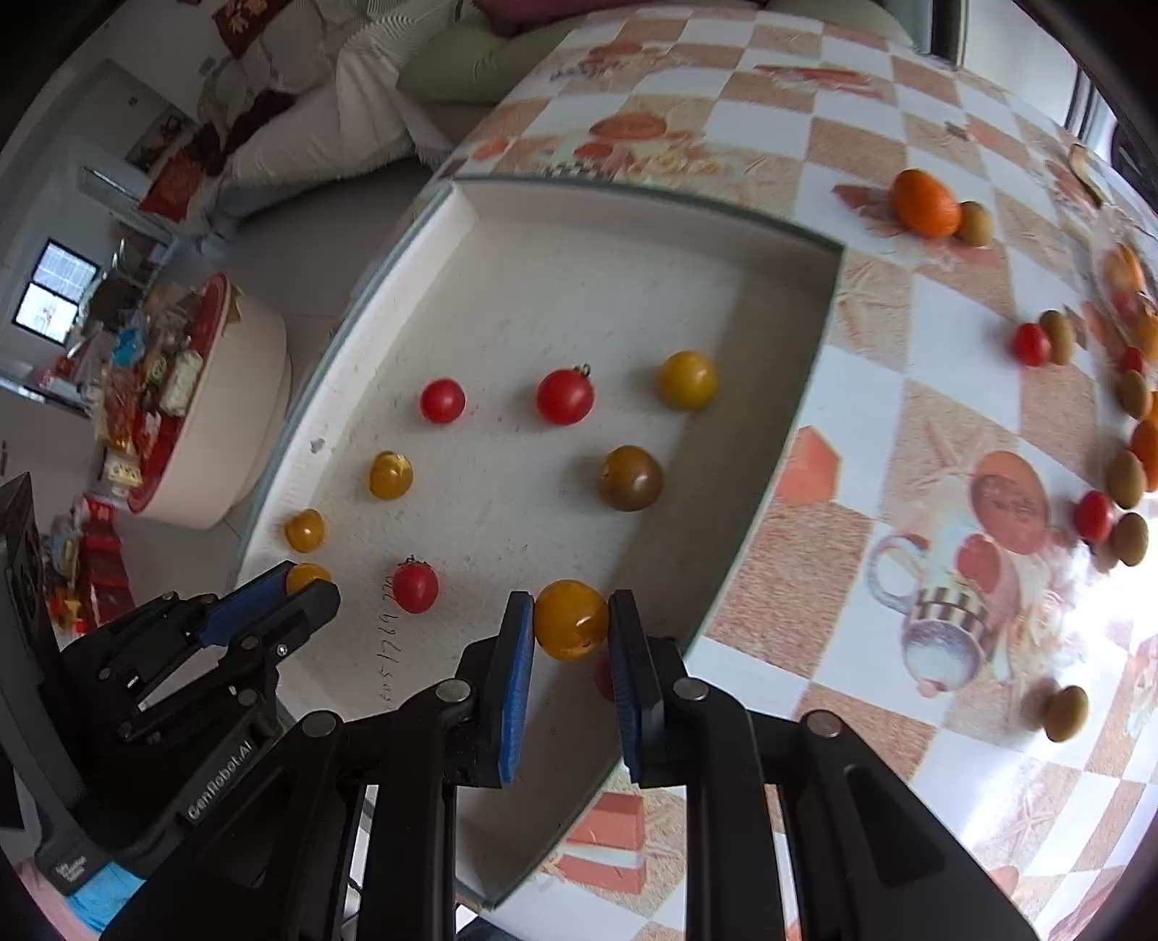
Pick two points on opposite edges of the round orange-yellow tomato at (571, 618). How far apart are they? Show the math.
Physical size ≈ 2.3 cm
Edge pixels: (571, 580), (571, 661)
Apparent size = 661 − 580 = 81 px
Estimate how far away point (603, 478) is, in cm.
15.3
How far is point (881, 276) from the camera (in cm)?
15.0
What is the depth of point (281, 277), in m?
1.308
